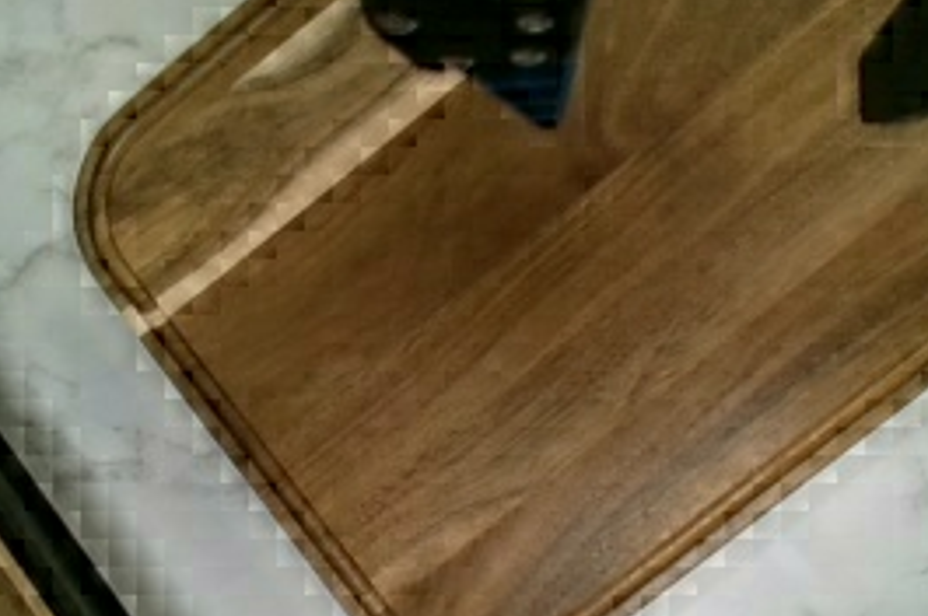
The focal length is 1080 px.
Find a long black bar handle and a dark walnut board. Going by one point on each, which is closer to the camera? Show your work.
Long black bar handle: at (26, 519), depth ~ 39.2 cm
Dark walnut board: at (586, 348), depth ~ 45.2 cm
Depths: 39.2 < 45.2
Closer to the camera: long black bar handle
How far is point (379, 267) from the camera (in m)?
0.47
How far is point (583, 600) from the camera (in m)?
0.44
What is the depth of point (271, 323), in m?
0.47
